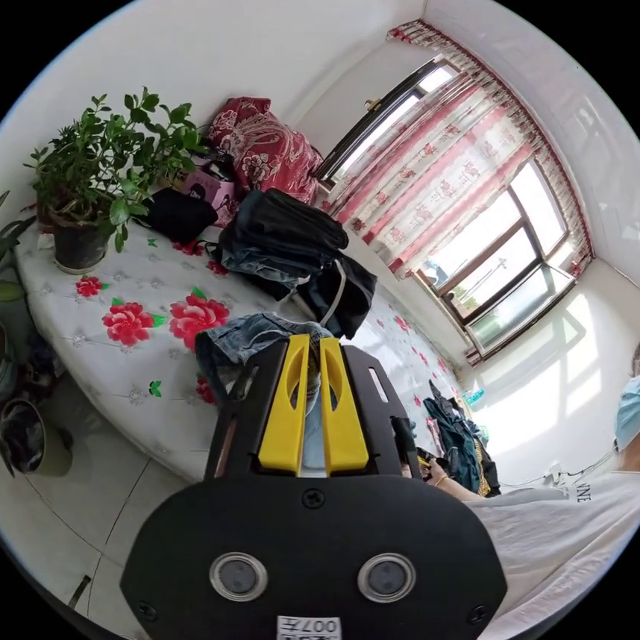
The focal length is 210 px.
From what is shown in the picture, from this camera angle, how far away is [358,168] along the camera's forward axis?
2.270 m

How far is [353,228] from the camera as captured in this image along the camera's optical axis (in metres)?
2.601

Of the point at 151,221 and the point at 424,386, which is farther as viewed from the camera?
the point at 424,386

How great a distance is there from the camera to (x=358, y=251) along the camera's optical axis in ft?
8.959

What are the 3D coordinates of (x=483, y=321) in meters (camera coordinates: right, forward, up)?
(3.027, 3.155, 0.040)

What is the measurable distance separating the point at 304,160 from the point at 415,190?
1476 mm

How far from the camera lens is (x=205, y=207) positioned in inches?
43.75

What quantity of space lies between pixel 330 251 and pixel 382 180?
79.79 inches

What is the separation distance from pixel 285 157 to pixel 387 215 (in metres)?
1.584

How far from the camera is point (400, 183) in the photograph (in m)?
2.240

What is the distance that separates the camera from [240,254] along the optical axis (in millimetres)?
931

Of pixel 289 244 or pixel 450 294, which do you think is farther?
pixel 450 294

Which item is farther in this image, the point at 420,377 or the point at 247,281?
the point at 420,377

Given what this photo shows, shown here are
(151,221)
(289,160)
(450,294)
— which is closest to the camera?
(151,221)

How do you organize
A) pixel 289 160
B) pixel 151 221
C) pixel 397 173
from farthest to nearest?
1. pixel 397 173
2. pixel 289 160
3. pixel 151 221

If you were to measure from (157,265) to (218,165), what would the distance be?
926mm

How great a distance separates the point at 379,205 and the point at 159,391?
9.390 feet

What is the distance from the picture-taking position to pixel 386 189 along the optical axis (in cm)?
232.1

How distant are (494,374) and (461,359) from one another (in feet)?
2.332

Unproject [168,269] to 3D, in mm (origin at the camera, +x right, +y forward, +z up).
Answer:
(-686, 793, 242)

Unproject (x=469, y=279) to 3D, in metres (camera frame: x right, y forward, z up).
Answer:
(2.544, 2.996, 0.741)

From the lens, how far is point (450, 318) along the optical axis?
120.86 inches

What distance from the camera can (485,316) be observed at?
10.246ft
